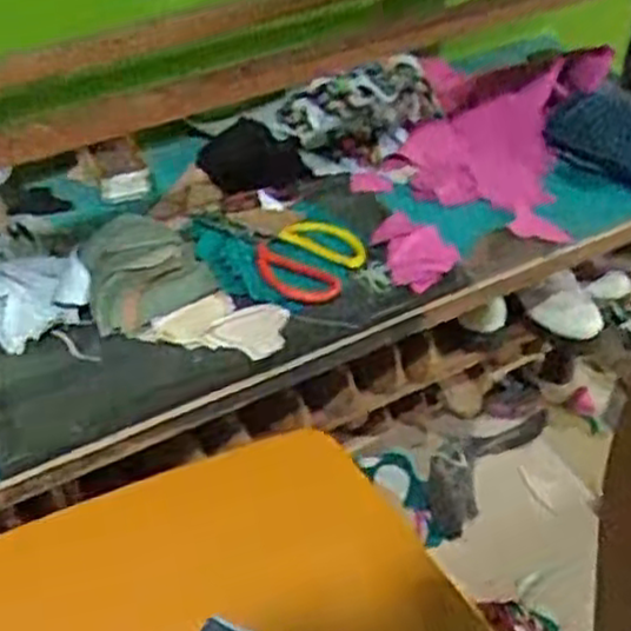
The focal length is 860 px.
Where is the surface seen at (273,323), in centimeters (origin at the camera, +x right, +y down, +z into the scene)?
(-4.3, 0.8, 87.7)

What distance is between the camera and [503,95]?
1.160 m

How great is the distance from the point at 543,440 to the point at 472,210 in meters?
0.557

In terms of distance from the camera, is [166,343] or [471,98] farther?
[471,98]

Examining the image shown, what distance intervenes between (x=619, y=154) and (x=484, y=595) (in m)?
0.669

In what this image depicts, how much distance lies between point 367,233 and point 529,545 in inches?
25.90

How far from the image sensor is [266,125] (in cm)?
114.5

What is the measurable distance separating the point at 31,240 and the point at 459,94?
0.583 metres

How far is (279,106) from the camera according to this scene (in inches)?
44.76

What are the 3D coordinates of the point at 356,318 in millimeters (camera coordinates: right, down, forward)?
(42, 3, 903)

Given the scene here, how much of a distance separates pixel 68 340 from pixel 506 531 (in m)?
0.823

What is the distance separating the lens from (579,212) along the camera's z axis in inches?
42.34

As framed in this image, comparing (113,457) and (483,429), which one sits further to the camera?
(483,429)

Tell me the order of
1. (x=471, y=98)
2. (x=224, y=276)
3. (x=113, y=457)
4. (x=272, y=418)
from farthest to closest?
(x=471, y=98) → (x=272, y=418) → (x=224, y=276) → (x=113, y=457)

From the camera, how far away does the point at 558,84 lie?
1154mm

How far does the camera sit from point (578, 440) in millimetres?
1478

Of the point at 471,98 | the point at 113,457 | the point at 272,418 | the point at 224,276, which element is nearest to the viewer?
the point at 113,457

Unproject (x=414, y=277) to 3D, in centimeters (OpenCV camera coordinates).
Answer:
(10.7, -4.1, 93.1)

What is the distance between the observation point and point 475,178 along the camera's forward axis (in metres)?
1.101

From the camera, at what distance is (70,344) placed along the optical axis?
0.851 meters

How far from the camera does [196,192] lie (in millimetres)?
1052

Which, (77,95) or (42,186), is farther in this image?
(42,186)

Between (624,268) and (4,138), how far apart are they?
0.881 m
